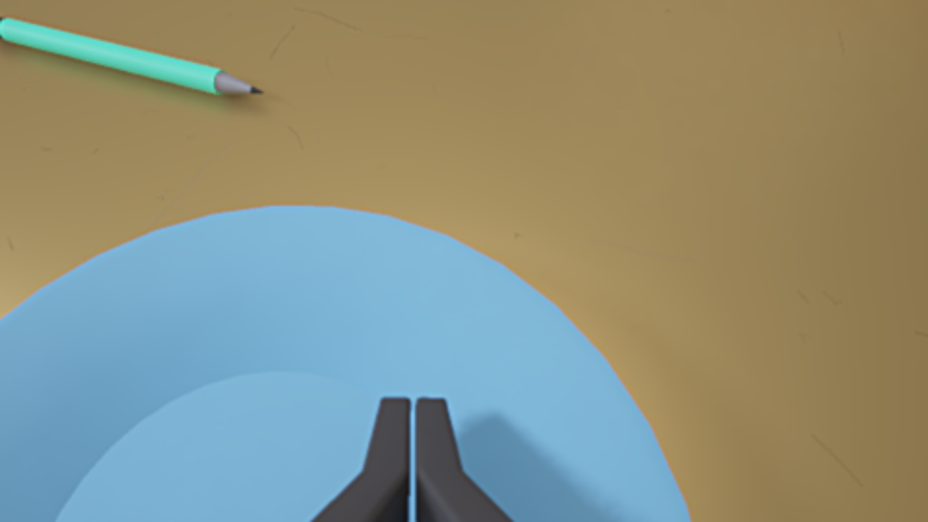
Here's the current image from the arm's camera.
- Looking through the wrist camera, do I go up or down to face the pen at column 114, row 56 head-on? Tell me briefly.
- Needs to go up.
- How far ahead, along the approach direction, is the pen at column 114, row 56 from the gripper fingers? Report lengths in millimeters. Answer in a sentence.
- That'd be 112 mm.
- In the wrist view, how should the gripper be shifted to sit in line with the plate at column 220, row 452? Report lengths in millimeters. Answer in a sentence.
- 43 mm to the left and 13 mm down should do it.
